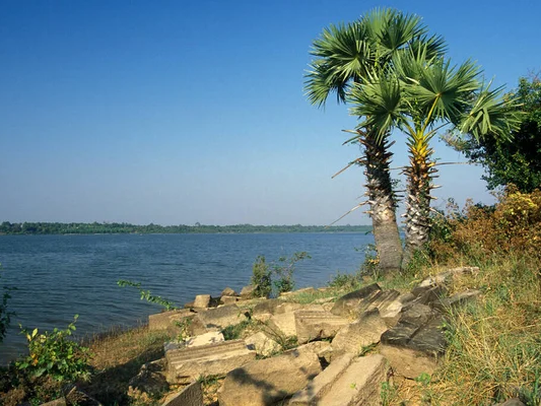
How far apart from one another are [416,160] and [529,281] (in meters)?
5.14

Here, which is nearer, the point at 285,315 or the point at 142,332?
the point at 285,315

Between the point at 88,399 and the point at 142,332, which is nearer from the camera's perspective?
the point at 88,399

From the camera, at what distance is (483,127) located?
9830mm

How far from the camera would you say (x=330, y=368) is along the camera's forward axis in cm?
396

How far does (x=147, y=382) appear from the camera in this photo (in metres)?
5.11

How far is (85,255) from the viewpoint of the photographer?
47555 millimetres

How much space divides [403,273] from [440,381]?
6.55 metres

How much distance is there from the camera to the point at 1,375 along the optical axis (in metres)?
4.50

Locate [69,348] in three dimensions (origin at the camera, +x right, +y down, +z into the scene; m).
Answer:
(-2.03, 1.47, 4.35)

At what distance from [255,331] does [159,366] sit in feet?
6.63

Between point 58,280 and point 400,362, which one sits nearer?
point 400,362

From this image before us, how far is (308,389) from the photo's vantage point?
3.58 m

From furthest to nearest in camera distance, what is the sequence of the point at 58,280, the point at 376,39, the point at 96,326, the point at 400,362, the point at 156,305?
the point at 58,280, the point at 156,305, the point at 96,326, the point at 376,39, the point at 400,362

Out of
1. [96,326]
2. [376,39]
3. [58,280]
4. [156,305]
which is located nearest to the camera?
[376,39]

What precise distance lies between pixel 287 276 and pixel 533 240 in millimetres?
8807

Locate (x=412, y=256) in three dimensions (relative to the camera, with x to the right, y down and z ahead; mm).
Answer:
(3332, 1250, 10090)

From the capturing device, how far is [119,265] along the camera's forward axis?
34733 millimetres

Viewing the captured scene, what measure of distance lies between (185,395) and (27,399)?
218 centimetres

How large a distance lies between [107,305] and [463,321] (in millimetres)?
15952

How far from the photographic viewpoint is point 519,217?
744 centimetres

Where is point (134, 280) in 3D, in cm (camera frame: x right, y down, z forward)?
(-785, 448, 2484)

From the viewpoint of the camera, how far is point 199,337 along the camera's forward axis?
19.8 feet
